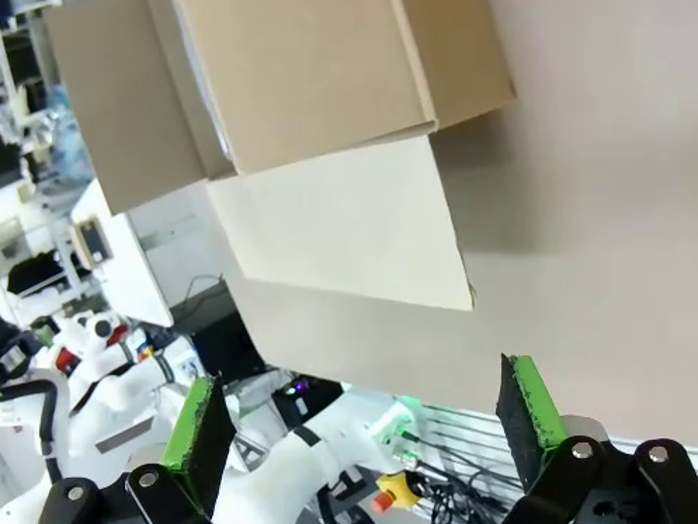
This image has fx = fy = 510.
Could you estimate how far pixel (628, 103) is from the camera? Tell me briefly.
Depth: 0.288 m.
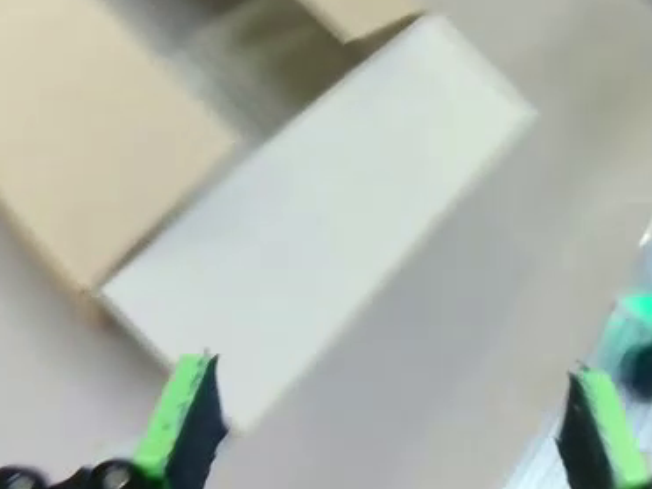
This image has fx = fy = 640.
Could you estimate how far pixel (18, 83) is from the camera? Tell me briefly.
Depth: 0.375 m.
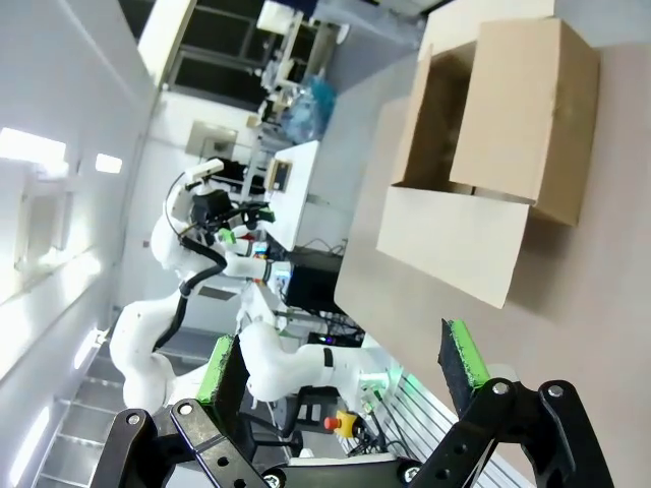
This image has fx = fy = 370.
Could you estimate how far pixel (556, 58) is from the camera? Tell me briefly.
Depth: 0.325 m.
